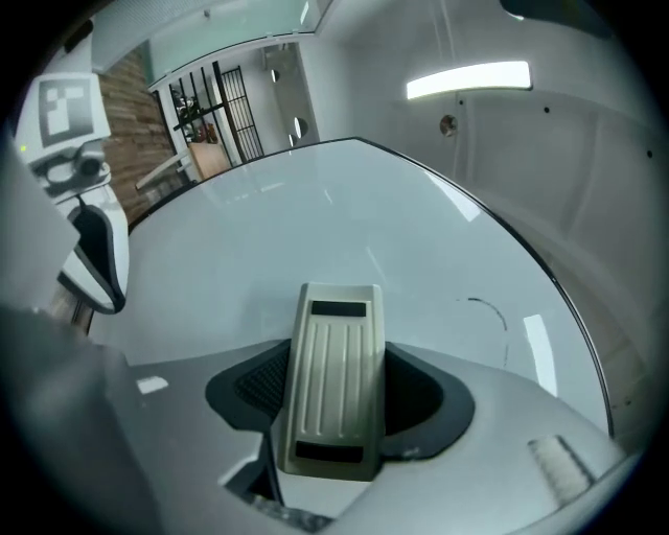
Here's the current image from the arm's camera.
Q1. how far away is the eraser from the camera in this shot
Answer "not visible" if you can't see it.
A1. 2.8 in

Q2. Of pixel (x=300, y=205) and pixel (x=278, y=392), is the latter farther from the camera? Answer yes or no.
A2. no

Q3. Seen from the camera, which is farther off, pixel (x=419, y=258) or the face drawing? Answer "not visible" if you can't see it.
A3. not visible

